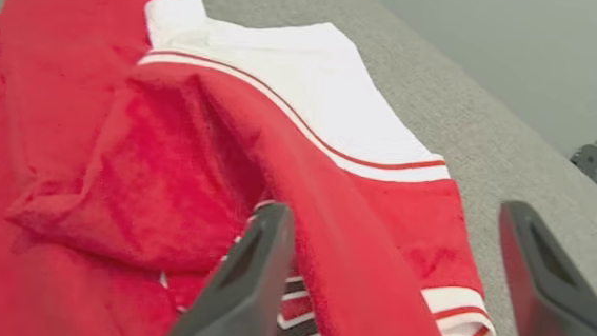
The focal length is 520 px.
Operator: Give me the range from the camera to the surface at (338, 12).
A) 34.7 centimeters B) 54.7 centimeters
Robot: A
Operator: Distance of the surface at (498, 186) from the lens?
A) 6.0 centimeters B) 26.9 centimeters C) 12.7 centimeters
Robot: B
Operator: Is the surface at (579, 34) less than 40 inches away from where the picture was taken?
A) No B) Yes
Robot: B
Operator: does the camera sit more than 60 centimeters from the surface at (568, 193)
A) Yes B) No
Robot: B
